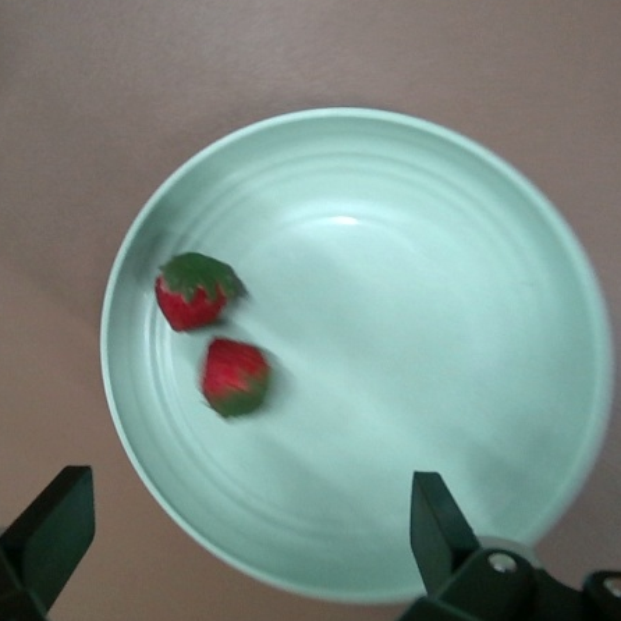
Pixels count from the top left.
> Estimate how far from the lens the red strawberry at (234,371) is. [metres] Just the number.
0.223
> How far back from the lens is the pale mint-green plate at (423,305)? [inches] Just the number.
8.8
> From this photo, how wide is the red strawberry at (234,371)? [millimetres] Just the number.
28
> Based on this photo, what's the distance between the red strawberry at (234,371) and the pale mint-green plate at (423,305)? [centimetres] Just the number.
8.3
